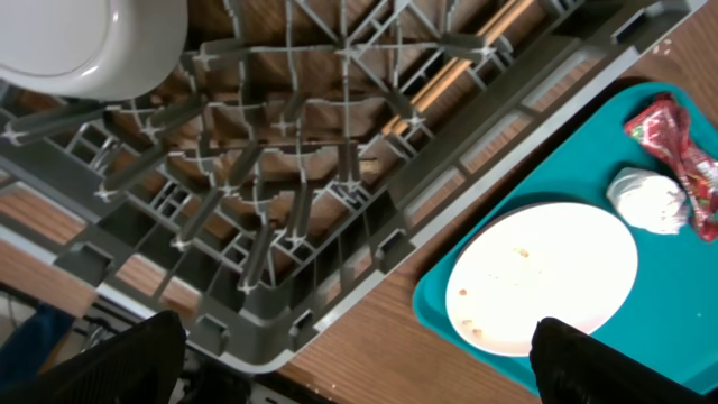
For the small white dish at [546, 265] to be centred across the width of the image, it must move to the left.
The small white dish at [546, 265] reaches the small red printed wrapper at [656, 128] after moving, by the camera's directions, 6 cm right, 12 cm up and 7 cm back.
